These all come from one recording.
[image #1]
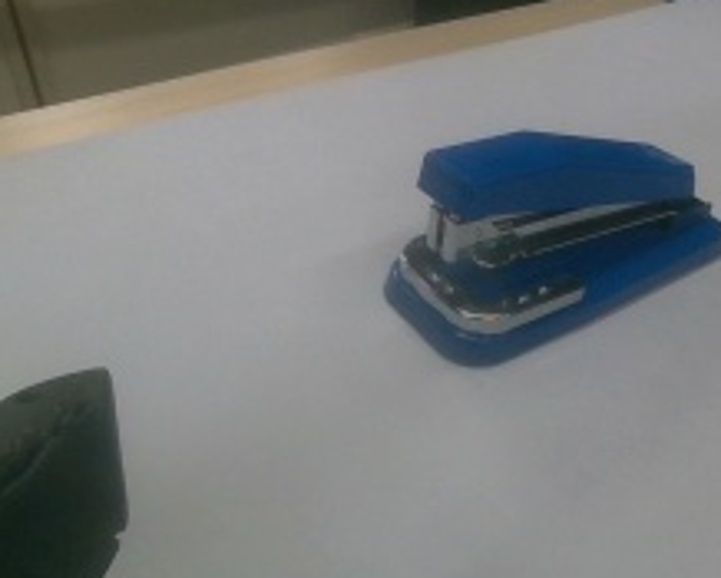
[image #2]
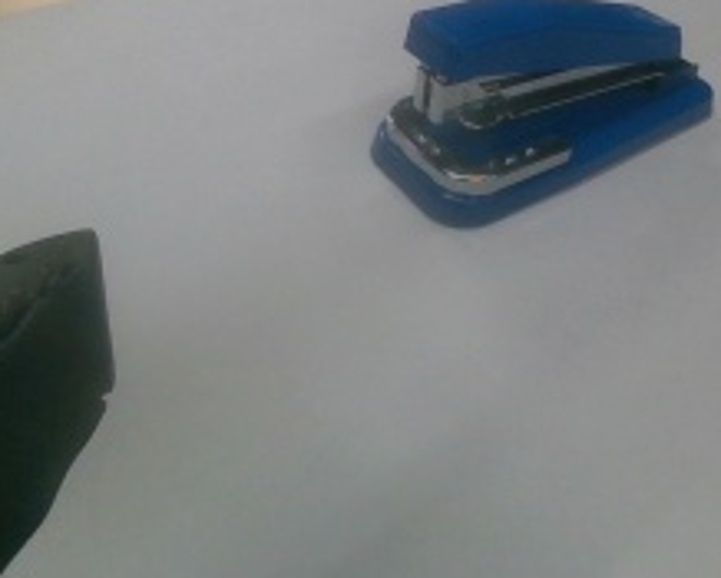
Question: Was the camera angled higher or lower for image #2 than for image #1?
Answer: lower

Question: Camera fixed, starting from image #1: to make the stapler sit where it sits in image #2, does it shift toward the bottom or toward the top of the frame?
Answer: toward the top

